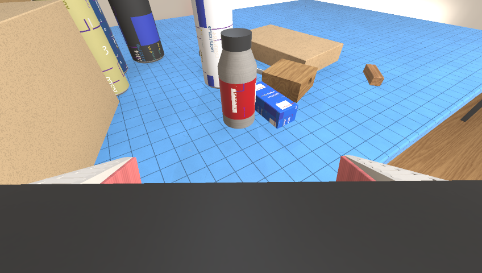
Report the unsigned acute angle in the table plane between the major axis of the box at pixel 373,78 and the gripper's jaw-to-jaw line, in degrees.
76

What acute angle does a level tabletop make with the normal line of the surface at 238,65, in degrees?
22

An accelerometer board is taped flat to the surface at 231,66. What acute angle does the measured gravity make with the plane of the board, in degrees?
22

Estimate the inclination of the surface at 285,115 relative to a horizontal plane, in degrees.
90

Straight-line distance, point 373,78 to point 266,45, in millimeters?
193

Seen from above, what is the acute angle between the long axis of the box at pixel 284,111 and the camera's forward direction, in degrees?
32

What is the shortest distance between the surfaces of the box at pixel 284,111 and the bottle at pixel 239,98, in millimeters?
7

